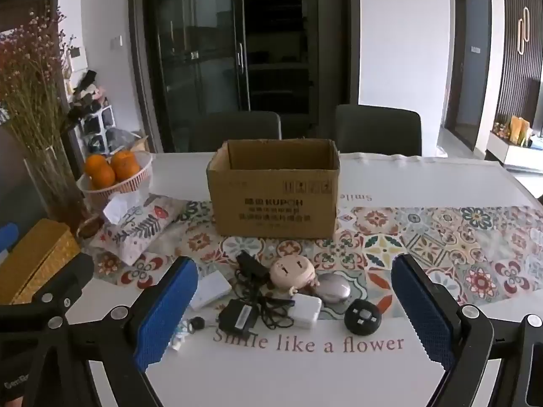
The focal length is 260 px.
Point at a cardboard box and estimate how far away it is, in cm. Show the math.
Position in the image: (269, 187)
Opposite edges: (209, 188), (337, 188)
Apparent size = 337 - 209 = 128 px
Physical size ≈ 22.6 cm
Depth = focal length × physical size / apparent size = 260 × 22.6 / 128 = 45.9 cm
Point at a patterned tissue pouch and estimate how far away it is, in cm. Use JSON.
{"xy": [127, 239], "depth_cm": 42.1}
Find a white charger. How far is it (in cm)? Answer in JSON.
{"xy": [304, 311], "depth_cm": 33.3}
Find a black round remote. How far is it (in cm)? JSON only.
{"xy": [363, 316], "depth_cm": 32.0}
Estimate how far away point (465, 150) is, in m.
2.671
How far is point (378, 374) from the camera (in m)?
0.262
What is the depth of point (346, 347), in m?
0.305
